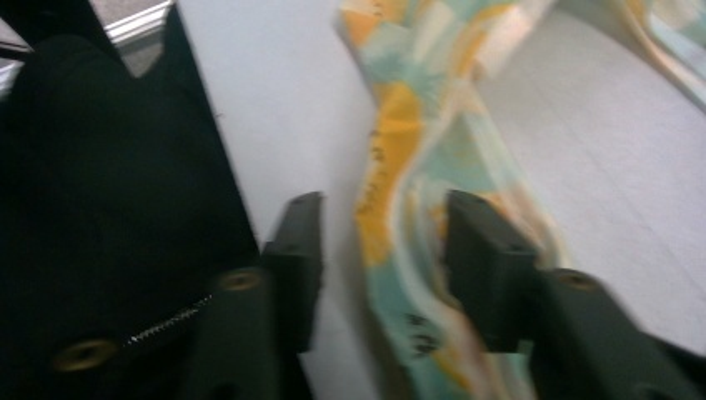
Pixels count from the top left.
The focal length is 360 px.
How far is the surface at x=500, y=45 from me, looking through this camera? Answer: 3.8 inches
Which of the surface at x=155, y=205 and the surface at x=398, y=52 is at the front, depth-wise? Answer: The surface at x=398, y=52
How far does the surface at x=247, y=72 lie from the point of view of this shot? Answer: 5.7 inches
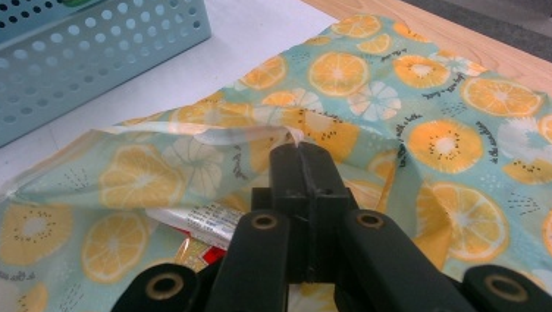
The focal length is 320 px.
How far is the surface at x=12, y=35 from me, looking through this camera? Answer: 15.3 inches
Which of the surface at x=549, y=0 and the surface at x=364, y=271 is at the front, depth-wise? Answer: The surface at x=364, y=271
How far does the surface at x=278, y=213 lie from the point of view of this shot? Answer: 3.0 inches
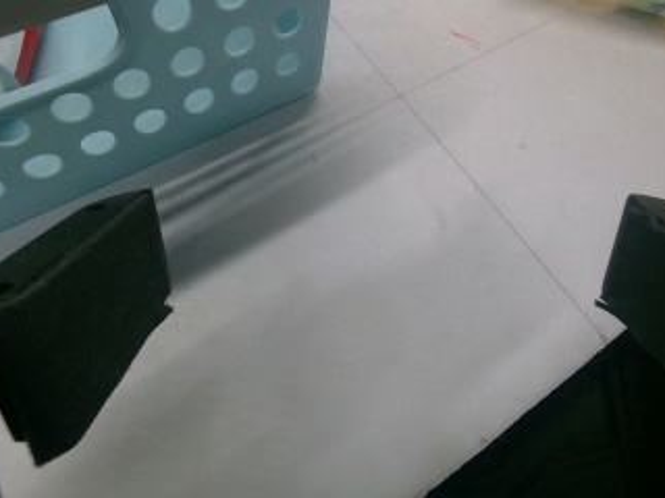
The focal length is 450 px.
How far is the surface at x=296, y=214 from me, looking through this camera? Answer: 5.7 inches
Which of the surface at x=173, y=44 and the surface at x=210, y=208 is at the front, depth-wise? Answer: The surface at x=173, y=44
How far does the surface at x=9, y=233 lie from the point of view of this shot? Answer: 5.4 inches
